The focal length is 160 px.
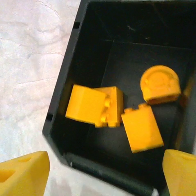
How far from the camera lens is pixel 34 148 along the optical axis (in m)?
0.247

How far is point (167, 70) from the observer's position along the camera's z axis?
0.144 metres

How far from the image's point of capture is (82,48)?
16.0 cm

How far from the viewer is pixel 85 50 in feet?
0.537

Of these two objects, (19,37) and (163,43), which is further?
(19,37)

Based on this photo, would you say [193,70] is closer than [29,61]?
Yes

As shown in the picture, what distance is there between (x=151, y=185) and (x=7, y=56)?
1.022 ft

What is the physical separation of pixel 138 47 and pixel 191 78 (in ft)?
0.348

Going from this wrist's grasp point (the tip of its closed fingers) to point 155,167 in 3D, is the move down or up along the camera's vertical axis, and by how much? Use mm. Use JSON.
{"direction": "down", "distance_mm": 42}

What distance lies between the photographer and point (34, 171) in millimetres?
77

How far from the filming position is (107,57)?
8.41 inches

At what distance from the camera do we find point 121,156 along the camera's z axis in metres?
0.192

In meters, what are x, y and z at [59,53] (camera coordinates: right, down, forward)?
(-0.061, -0.070, 0.256)

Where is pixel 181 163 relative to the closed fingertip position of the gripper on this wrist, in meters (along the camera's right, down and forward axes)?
(0.034, -0.005, -0.021)

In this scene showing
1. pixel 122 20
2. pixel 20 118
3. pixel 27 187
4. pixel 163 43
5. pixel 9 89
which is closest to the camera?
pixel 27 187

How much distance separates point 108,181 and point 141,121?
71 mm

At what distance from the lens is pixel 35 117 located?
255 mm

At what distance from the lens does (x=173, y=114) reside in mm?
176

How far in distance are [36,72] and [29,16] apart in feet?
0.373

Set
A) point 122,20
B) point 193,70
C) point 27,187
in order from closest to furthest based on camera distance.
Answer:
point 27,187 < point 193,70 < point 122,20

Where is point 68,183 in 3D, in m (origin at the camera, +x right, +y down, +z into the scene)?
(-0.040, 0.115, 0.217)

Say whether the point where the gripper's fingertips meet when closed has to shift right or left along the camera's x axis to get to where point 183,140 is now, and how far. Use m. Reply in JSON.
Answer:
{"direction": "right", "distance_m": 0.052}

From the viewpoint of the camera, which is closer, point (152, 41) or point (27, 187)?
point (27, 187)

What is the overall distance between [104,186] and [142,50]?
0.581 feet

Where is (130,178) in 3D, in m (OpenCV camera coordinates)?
(0.030, 0.074, 0.147)

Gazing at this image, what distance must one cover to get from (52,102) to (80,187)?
0.425 ft

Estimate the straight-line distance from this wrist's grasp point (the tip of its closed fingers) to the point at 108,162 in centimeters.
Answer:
8.8
